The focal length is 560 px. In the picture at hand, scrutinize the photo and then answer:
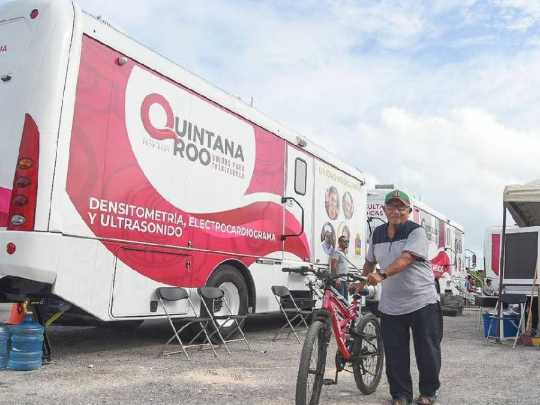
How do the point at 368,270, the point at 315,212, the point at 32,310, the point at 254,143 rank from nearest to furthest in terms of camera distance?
1. the point at 368,270
2. the point at 32,310
3. the point at 254,143
4. the point at 315,212

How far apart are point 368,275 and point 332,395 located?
1142 mm

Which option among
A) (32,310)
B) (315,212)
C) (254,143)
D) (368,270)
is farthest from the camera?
(315,212)

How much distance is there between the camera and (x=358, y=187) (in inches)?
418

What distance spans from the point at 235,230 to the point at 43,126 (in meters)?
2.85

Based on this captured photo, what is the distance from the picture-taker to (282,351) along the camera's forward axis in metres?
6.77

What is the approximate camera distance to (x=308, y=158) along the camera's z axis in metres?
8.75

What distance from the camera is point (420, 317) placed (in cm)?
403

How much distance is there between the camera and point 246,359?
19.9 feet

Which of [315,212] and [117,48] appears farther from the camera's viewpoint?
[315,212]

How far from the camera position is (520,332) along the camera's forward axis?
8240mm

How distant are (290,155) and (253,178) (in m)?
1.09

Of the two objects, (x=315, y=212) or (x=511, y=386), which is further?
(x=315, y=212)

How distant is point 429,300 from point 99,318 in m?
2.90

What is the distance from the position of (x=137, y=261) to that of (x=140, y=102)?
1576mm

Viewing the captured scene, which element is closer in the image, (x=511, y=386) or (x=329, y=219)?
(x=511, y=386)

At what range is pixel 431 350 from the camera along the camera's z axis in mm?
4007

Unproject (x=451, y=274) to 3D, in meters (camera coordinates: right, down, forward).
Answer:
(5.72, 2.27, 17.52)

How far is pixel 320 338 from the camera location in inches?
147

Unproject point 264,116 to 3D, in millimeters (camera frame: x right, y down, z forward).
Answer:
(-78, -1201, 7816)

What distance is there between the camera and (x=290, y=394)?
4.41 metres

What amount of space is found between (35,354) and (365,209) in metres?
7.23

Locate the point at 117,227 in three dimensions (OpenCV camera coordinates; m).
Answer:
(-1.42, 0.24, 5.29)
